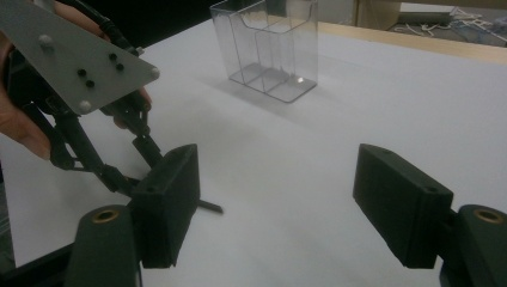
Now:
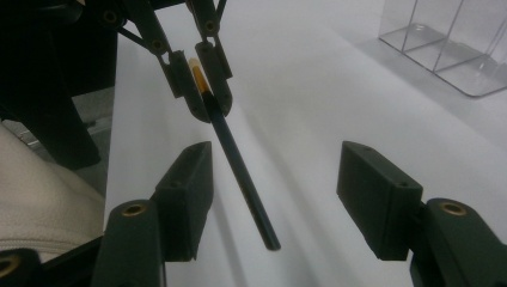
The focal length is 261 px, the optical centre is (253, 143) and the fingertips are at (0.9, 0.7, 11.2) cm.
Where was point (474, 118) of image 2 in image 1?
[293, 117]
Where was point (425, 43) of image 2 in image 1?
[257, 75]
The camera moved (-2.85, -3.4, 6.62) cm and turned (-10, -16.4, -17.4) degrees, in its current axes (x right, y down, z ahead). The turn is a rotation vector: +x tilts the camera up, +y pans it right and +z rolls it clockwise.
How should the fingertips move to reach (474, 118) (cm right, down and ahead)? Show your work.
Same point in image 1: (293, 117)
Lens distortion: small
Corrected for the turn = (293, 117) rotated by (10, 16.4, 17.4) degrees = (391, 93)
Disparity in x = 391 - 474 = -83 px
Pixels from centre = 391 - 253 = 138 px
Depth = (focal length * move right - pixels from centre * move ahead) / disparity = (261 * (-2.85) - 138 * 6.62) / (-83) = (-743.85 - 913.56) / (-83) = -1657.41 / (-83) = 20.0 cm
Right of the camera: about 17.1 cm
Down from the camera: about -1.9 cm
From the fingertips = (right, down, depth) - fingertips = (17.1, -1.9, 20.0) - (0.9, 0.7, 11.2) = (16.2, -2.6, 8.8) cm
Would closing now pinch that exact spot? no
